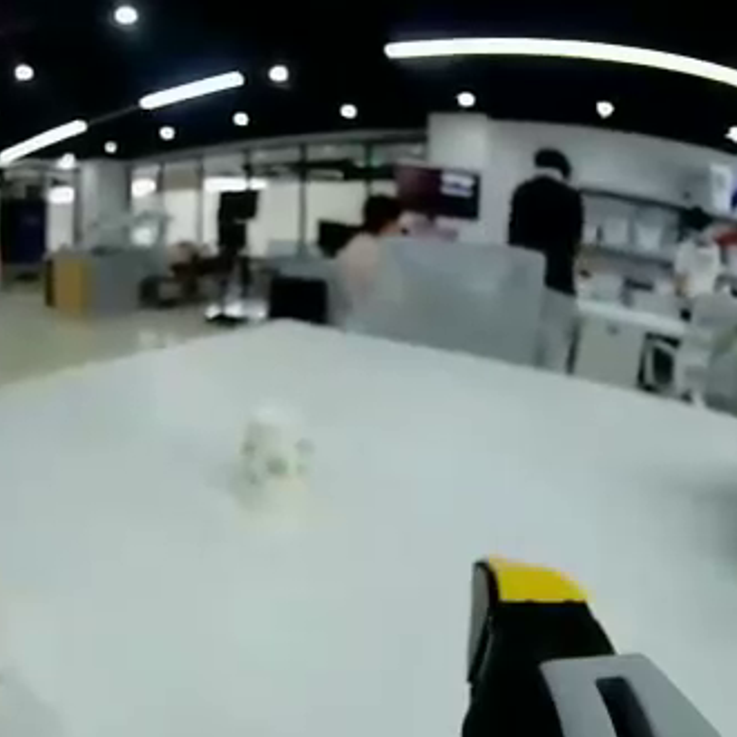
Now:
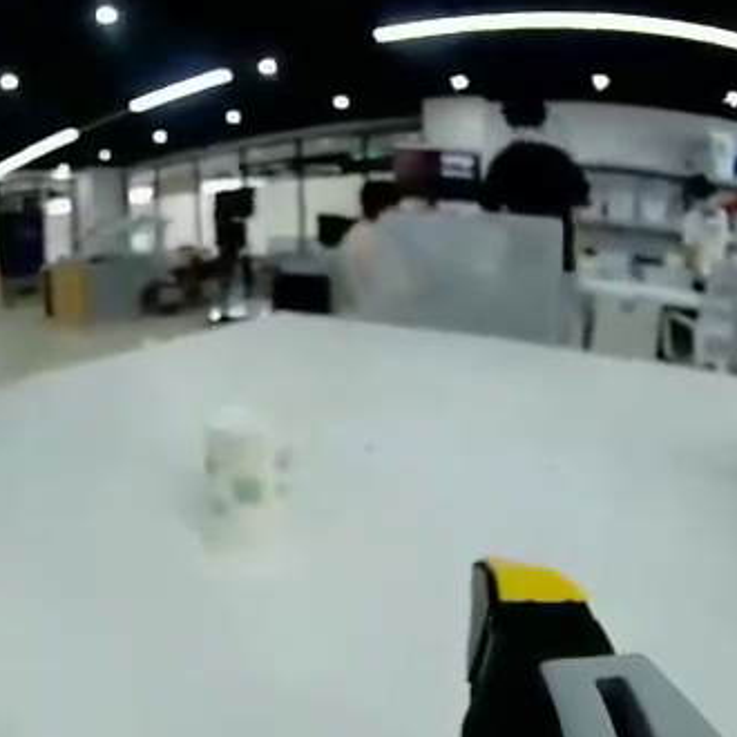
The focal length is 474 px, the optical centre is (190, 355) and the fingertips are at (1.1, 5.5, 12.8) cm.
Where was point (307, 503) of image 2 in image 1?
[309, 506]
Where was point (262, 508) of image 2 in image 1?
[270, 508]
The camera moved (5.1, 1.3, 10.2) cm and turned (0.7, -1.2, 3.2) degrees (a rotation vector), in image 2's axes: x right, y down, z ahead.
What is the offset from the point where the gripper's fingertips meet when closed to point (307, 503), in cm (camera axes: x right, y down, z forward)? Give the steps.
Same point in image 1: (309, 506)
Lens distortion: too large to triangulate
Estimated depth ≈ 33.1 cm
Right of the camera ≈ 8.6 cm
Down from the camera ≈ 10.9 cm
From the fingertips = (right, down, depth) − fingertips = (8.6, 10.9, 33.1) − (1.1, 5.5, 12.8) = (7.5, 5.4, 20.3) cm
Would the fingertips close on that exact spot? no
